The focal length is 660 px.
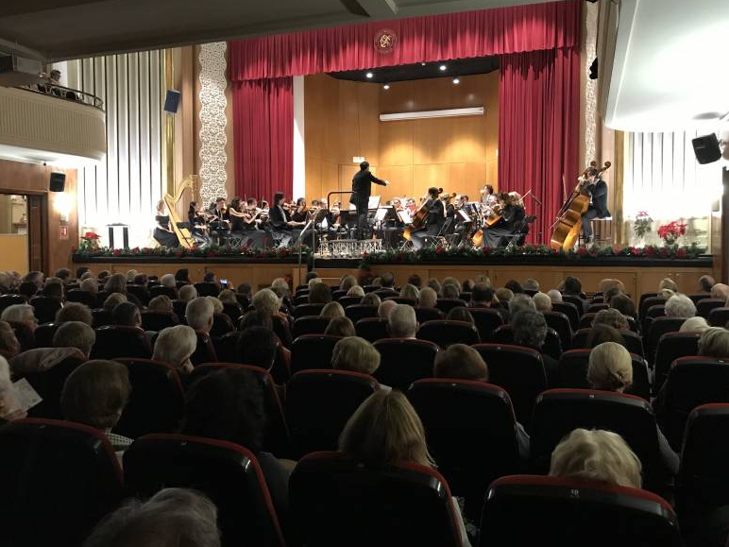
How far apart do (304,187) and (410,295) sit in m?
11.6

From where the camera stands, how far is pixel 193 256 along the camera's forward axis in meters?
11.7

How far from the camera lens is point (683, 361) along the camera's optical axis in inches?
116

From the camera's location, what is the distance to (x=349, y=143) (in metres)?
19.0

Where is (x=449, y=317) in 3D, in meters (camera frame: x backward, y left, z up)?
(-4.50, -0.58, -0.30)

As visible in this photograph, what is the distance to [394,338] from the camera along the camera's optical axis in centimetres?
371

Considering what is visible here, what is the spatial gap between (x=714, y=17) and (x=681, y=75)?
198 centimetres

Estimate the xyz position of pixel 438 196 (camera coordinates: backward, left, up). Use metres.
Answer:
(-11.97, -1.34, 1.40)

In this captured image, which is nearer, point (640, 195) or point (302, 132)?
point (640, 195)

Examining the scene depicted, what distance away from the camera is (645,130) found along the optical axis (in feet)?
34.3

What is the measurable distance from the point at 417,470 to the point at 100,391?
3.79 ft

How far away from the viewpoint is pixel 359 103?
755 inches

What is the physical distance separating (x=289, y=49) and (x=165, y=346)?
45.5ft

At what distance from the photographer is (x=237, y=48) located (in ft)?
54.0

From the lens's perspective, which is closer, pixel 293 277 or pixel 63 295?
pixel 63 295

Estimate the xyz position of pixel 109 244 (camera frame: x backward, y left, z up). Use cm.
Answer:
(-1503, 579, 66)

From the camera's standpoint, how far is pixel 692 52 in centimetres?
624

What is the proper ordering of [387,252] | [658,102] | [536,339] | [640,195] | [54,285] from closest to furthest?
[536,339]
[54,285]
[658,102]
[387,252]
[640,195]

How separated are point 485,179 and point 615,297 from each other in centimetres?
1330

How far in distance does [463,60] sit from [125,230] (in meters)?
9.23

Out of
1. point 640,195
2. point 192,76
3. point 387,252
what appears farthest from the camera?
point 192,76

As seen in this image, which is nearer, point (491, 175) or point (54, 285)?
point (54, 285)

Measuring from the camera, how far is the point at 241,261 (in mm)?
11132
